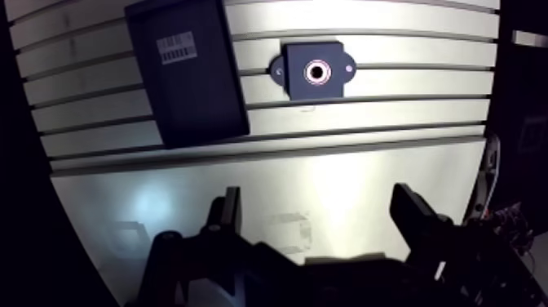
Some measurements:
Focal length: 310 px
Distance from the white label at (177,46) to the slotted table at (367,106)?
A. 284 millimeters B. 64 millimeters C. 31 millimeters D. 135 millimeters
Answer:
A
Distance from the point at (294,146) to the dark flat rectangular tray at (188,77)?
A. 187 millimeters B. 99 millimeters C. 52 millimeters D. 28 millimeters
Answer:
A
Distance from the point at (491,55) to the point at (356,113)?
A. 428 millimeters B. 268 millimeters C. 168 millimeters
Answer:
B
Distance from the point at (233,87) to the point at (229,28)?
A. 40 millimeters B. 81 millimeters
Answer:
B
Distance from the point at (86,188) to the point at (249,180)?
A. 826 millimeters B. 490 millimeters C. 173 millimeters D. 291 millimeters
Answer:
D
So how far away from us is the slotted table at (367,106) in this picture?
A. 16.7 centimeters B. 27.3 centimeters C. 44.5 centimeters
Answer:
C
